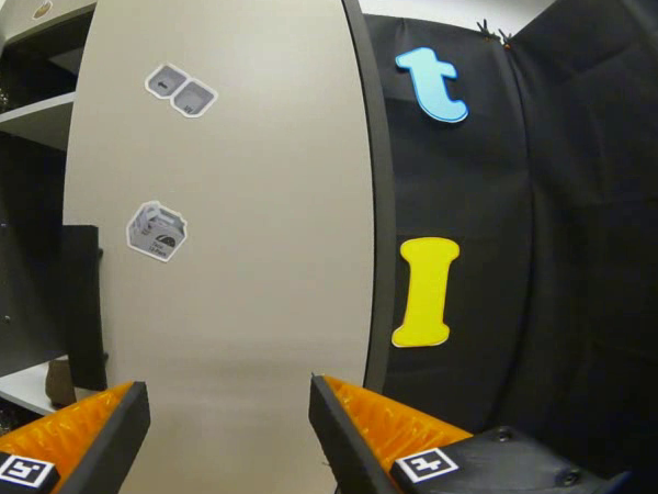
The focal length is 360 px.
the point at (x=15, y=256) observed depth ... 369 mm
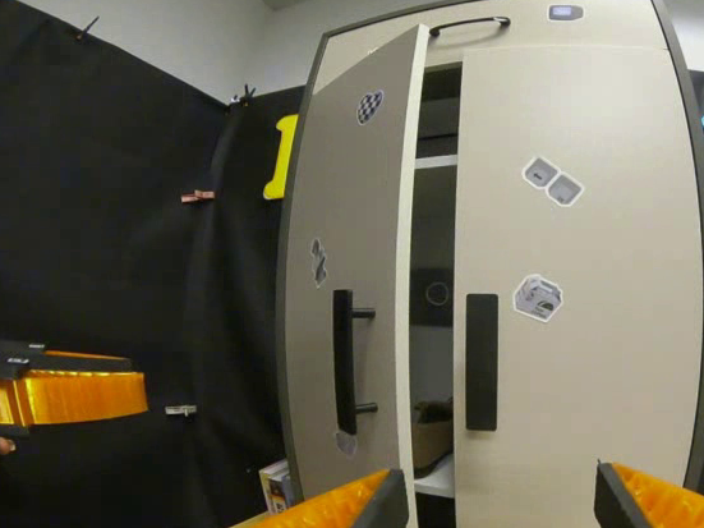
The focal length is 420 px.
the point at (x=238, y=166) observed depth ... 1301 mm
